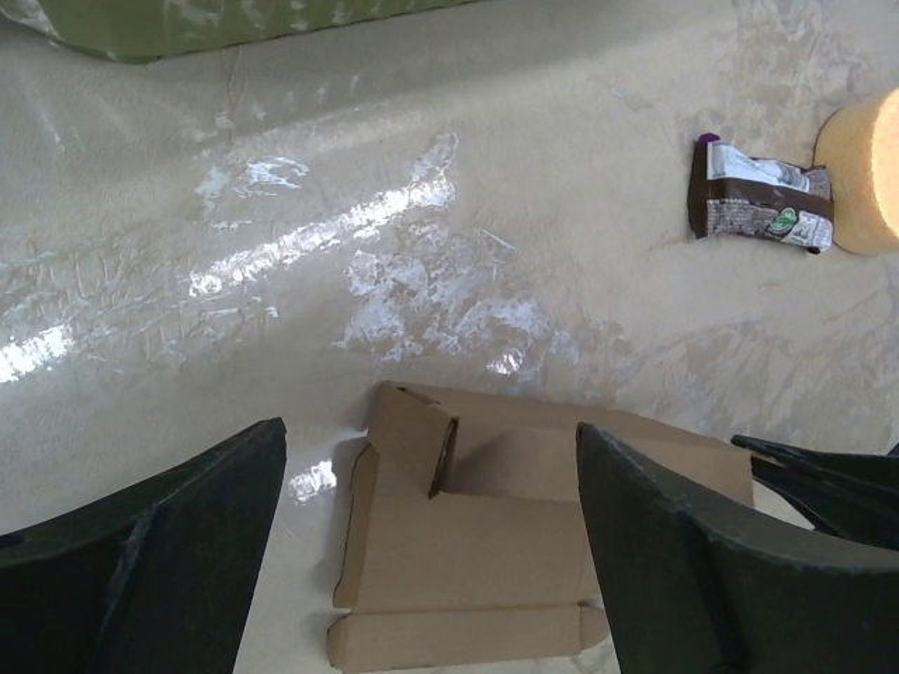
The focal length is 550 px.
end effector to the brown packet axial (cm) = 19.0
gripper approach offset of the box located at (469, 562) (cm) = 1.4
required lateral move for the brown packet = right
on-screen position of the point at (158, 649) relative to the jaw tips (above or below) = below
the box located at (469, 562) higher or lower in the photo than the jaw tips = lower
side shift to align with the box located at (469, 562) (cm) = right: 1.4
